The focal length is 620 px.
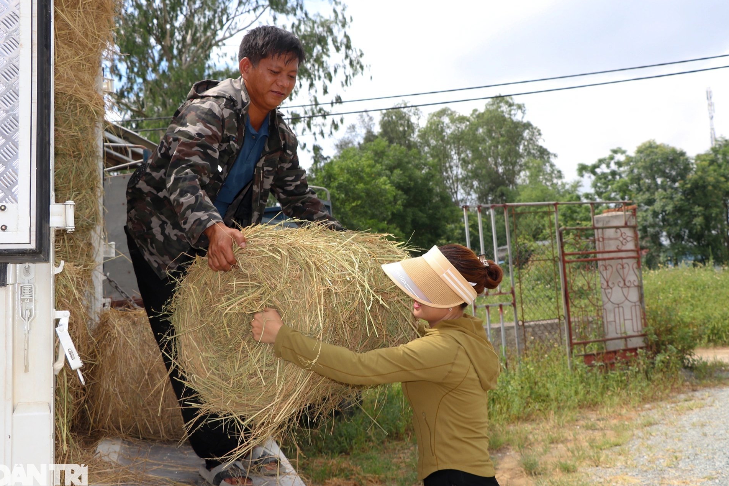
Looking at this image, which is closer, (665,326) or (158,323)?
(158,323)

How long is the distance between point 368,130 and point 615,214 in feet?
105

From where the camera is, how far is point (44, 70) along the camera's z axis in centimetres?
175

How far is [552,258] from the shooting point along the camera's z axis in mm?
8840

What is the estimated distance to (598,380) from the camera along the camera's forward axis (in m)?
8.03

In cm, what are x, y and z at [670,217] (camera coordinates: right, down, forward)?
(1319, -110, 2682)

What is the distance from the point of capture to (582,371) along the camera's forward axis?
8115 mm

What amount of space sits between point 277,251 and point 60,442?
1430 millimetres

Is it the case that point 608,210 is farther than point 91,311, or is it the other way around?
point 608,210

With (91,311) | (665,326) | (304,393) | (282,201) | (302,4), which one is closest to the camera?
(304,393)

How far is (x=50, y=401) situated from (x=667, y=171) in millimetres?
29419

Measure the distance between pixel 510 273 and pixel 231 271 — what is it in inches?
265

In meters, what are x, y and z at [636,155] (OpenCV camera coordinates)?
(12.48, -4.00, 28.62)

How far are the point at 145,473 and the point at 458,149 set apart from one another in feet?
156

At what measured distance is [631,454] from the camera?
5.63m

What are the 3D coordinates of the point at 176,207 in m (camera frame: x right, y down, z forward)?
(-0.70, -0.13, 2.32)

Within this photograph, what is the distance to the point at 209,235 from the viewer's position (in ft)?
7.45

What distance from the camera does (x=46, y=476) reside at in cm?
172

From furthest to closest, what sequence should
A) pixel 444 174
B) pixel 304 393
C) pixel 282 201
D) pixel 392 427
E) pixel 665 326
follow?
1. pixel 444 174
2. pixel 665 326
3. pixel 392 427
4. pixel 282 201
5. pixel 304 393

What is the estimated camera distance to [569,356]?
8326mm

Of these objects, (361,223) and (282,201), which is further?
(361,223)

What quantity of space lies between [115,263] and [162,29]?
1130 cm

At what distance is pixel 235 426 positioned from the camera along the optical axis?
2.41 meters
